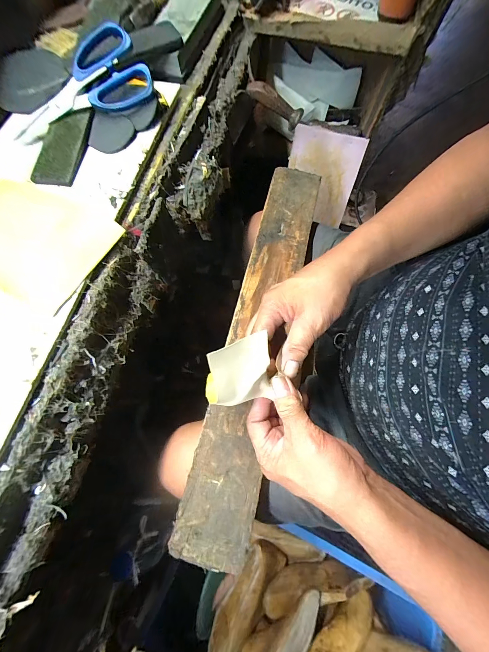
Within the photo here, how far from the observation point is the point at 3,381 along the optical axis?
0.244 meters

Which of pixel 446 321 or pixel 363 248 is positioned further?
pixel 363 248

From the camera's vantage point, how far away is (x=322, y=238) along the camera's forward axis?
50.6 cm

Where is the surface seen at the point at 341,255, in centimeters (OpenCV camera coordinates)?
(9.5, -6.9, 27.4)

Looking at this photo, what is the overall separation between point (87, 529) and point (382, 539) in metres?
0.829

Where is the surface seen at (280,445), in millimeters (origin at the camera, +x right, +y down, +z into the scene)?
(34, 112, 265)

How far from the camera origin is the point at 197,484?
34.1cm

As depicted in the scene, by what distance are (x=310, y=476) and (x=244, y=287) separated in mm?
284

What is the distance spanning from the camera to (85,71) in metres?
0.318

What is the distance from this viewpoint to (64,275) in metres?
0.283

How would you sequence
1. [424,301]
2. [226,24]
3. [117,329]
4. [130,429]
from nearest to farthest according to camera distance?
[424,301]
[117,329]
[226,24]
[130,429]

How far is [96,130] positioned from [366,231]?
0.340m

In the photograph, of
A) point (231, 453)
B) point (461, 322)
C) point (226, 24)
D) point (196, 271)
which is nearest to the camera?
point (461, 322)

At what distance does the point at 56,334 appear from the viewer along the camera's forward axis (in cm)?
25.7

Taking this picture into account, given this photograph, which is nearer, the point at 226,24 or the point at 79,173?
the point at 79,173

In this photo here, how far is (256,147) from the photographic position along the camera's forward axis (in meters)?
0.717

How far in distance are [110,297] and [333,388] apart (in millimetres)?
314

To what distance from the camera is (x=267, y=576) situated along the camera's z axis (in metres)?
0.564

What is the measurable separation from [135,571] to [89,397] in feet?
0.982

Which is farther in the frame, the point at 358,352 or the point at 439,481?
the point at 358,352

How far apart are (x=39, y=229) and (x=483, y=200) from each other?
0.468 meters

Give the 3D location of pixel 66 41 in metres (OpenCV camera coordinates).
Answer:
(-0.236, -0.378, 0.373)

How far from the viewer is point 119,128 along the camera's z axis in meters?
0.341
